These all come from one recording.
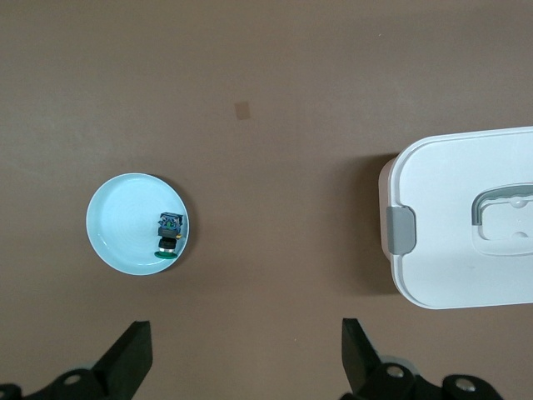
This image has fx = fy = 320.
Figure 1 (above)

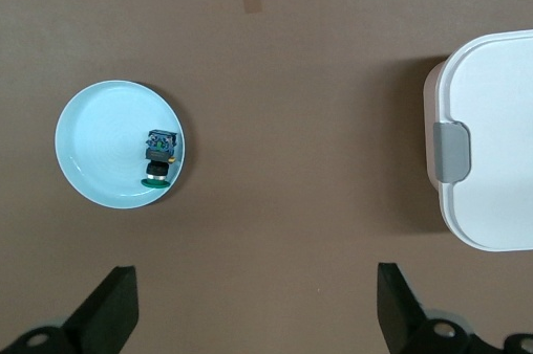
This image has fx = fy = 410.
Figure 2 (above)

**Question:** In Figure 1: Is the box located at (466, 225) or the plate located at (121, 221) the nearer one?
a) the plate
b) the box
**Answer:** b

